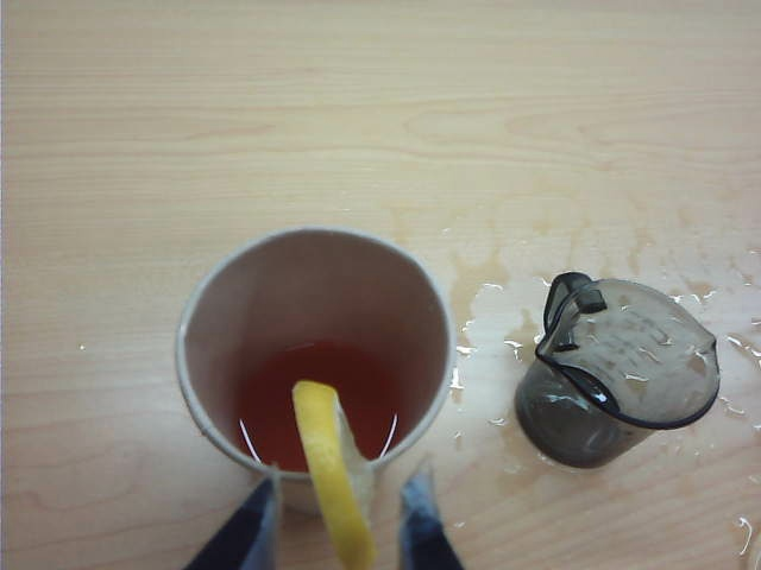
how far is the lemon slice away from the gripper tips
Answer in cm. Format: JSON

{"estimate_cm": 1.4}

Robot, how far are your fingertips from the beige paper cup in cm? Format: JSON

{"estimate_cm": 9.2}

